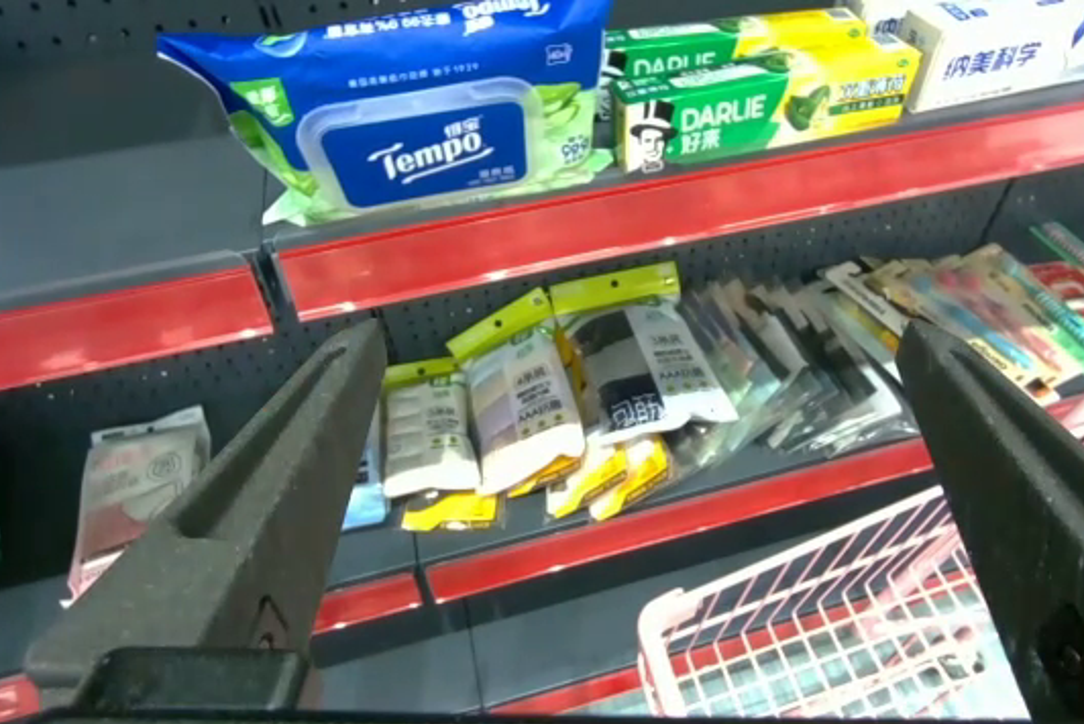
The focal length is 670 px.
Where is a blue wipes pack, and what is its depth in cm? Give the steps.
Location: (418, 109)
Opposite edges: (233, 129), (594, 89)
Apparent span = sqrt((594 - 233)**2 + (129 - 89)**2) = 363 px
Real span ~ 16.2 cm
Distance from the camera = focal length * real span / apparent span = 670 * 16.2 / 363 = 29.9 cm
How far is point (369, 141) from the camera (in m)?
0.297
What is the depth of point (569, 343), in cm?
72.1
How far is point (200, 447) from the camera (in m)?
0.722
